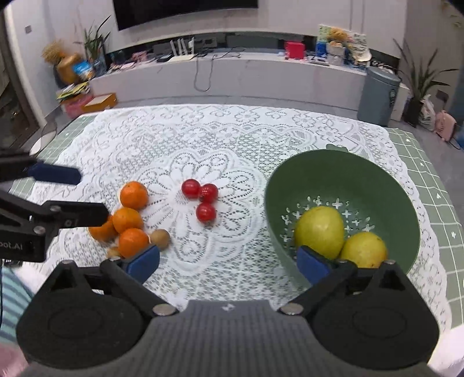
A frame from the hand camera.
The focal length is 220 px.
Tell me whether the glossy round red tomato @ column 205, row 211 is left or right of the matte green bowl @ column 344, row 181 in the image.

left

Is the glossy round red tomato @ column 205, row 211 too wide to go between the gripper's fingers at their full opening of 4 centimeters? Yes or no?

no

